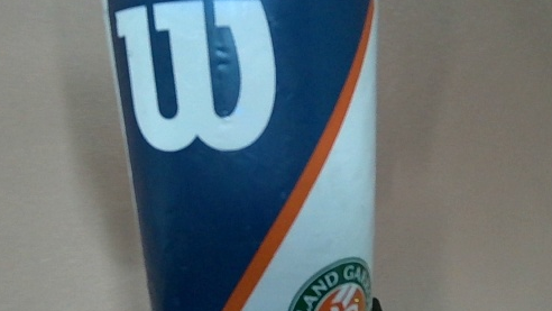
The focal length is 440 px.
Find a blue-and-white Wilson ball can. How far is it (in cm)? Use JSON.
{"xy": [249, 186], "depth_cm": 8.9}
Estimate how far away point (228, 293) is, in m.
0.094
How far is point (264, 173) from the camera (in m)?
0.089
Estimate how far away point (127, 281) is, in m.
0.171
